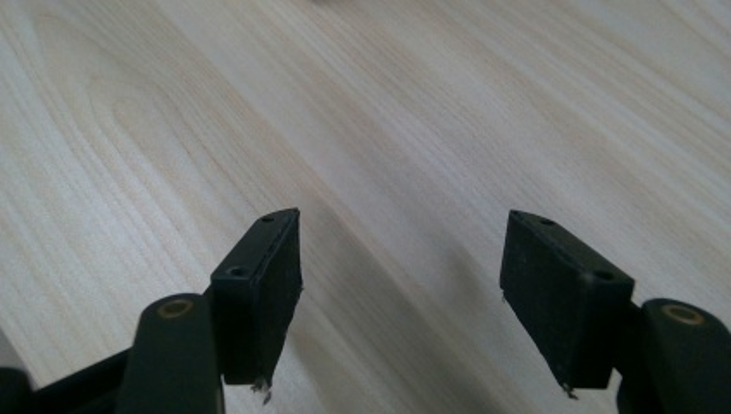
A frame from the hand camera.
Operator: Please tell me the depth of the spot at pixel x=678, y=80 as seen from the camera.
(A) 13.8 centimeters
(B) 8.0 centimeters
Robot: A
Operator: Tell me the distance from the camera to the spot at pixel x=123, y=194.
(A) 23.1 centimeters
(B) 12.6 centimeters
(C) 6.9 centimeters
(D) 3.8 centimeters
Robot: B
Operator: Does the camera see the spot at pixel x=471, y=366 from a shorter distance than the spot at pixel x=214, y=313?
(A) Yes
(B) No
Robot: B
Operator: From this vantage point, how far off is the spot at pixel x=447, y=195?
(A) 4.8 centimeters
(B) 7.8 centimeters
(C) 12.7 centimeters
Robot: C
